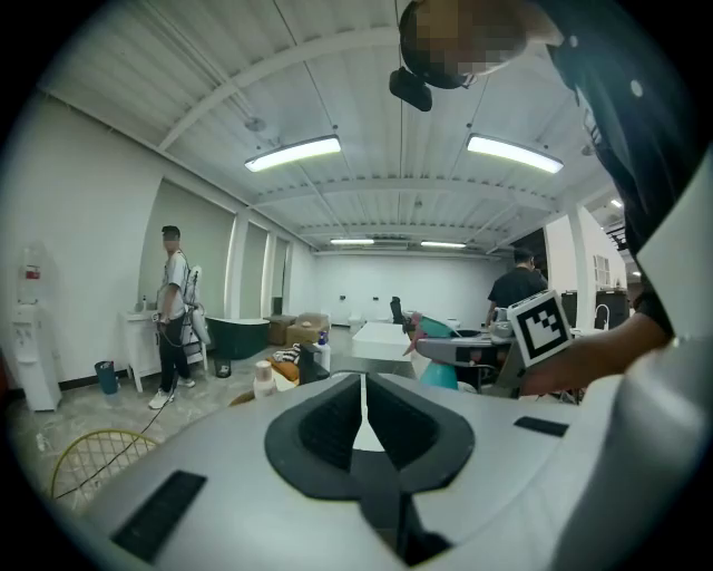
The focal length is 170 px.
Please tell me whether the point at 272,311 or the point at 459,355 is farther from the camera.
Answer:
point at 272,311
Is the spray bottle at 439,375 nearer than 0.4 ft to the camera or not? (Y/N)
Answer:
N
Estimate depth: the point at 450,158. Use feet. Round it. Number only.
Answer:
5
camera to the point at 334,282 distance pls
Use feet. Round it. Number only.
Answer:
17
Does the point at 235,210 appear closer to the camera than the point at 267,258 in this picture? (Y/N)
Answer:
Y
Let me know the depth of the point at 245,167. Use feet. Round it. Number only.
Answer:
6
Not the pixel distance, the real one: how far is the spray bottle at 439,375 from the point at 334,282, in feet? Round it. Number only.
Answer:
17
